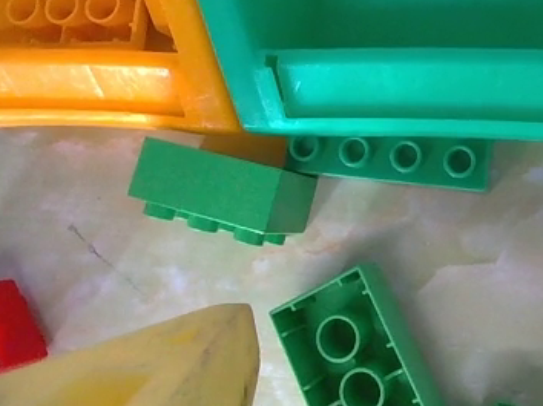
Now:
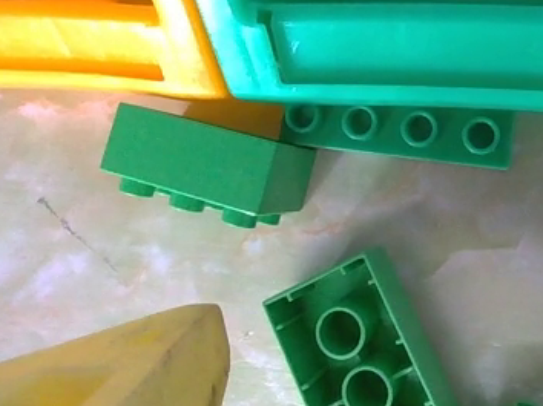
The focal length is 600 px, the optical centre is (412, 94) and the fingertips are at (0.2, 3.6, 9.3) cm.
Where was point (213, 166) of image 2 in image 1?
[226, 191]
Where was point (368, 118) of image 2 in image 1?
[361, 148]
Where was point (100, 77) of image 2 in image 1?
[128, 115]
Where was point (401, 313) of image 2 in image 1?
[391, 320]
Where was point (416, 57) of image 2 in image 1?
[401, 93]
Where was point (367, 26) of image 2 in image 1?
[359, 68]
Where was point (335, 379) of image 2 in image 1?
[333, 381]
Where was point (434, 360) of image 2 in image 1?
[422, 364]
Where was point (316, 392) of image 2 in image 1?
[317, 394]
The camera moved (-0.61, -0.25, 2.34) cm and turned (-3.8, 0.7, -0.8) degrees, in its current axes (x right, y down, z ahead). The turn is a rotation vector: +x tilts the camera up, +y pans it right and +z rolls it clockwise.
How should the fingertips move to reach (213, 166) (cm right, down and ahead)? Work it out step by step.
Same point in image 1: (226, 191)
Lens distortion: small
Corrected for the turn = (226, 191) rotated by (3.8, -0.7, 0.8) degrees = (218, 148)
Disparity in y = 148 - 166 = -18 px
Pixels from centre = 148 - 94 = 54 px
Depth = (focal length · move down - pixels from centre · move ahead) / disparity = (600 · (-0.25) - 54 · 2.34) / (-18) = (-150 - 126.36) / (-18) = -276.36 / (-18) = 15.4 cm
Right of the camera = (x - centre x) · depth / focal length = (213 - 412) · 15.4 / 600 = -5.1 cm
Down from the camera = (y - centre y) · depth / focal length = (166 - 94) · 15.4 / 600 = 1.8 cm
Offset = (right, down, depth) - fingertips = (-5.1, 1.8, 15.4) - (0.2, 3.6, 9.3) = (-5.3, -1.8, 6.1) cm
Between the fingers? no
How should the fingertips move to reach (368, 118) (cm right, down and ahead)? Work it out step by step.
Same point in image 1: (361, 148)
Lens distortion: small
Corrected for the turn = (361, 148) rotated by (3.8, -0.7, 0.8) degrees = (353, 107)
Disparity in x = 353 - 368 = -15 px
Pixels from centre = 353 - 412 = -59 px
Depth = (focal length · move right - pixels from centre · move ahead) / disparity = (600 · (-0.61) - (-59) · 2.34) / (-15) = (-366 - (-138.06)) / (-15) = -227.94 / (-15) = 15.2 cm
Right of the camera = (x - centre x) · depth / focal length = (368 - 412) · 15.2 / 600 = -1.1 cm
Down from the camera = (y - centre y) · depth / focal length = (118 - 94) · 15.2 / 600 = 0.6 cm
Offset = (right, down, depth) - fingertips = (-1.1, 0.6, 15.2) - (0.2, 3.6, 9.3) = (-1.3, -3.0, 5.9) cm
Between the fingers? no
